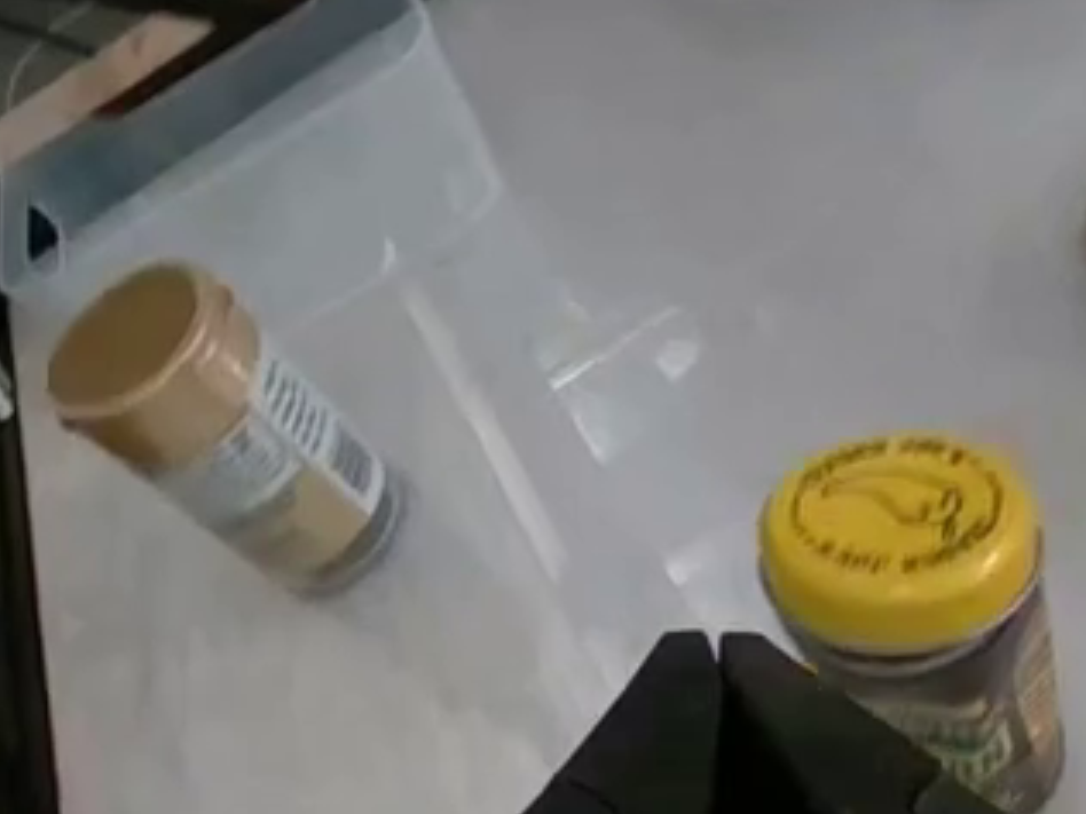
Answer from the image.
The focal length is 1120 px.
Query: how long the tan-lidded jar at <173, 386> is (centimeters)?
Result: About 11.9 centimeters
Query: i wonder if the tan-lidded jar at <173, 386> is wider than 3 centimeters
Answer yes or no.
Result: Yes
Query: In this image, which is closer: the yellow-lidded spice jar at <898, 523> or the tan-lidded jar at <173, 386>?
Result: The yellow-lidded spice jar
